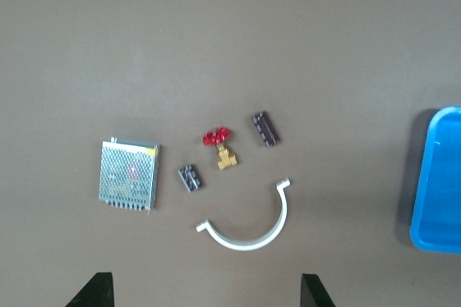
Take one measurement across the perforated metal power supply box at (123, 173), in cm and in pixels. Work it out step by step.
Physical size ~ 10.5 cm
Edge pixels: (100, 171), (156, 177)
Apparent size = sqrt((156 - 100)**2 + (177 - 171)**2) = 56 px
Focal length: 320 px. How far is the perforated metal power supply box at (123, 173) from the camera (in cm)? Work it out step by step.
Depth = focal length * physical size / apparent size = 320 * 10.5 / 56 = 60.0 cm
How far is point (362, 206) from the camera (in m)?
0.610
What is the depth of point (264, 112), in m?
0.573
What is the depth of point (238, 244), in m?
0.624
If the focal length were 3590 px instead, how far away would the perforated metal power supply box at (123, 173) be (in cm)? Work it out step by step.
Depth = focal length * physical size / apparent size = 3590 * 10.5 / 56 = 673.1 cm
